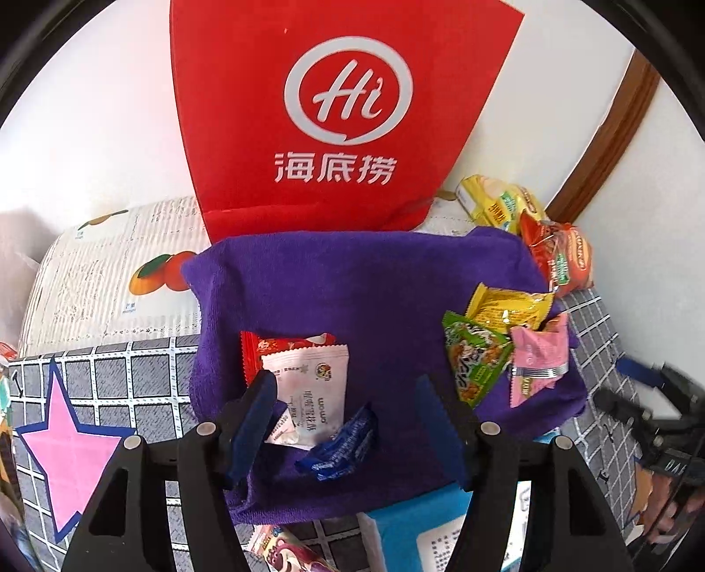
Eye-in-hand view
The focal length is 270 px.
<question>Under 40 centimeters from the camera, pixel (463, 375)?</question>
<answer>yes</answer>
<question>Under 50 centimeters from the camera, pixel (332, 228)?</question>
<answer>yes</answer>
<question>Under 20 centimeters from the camera, pixel (467, 203)?</question>
<answer>no</answer>
<question>Under 10 centimeters from the camera, pixel (224, 441)?</question>
<answer>yes</answer>
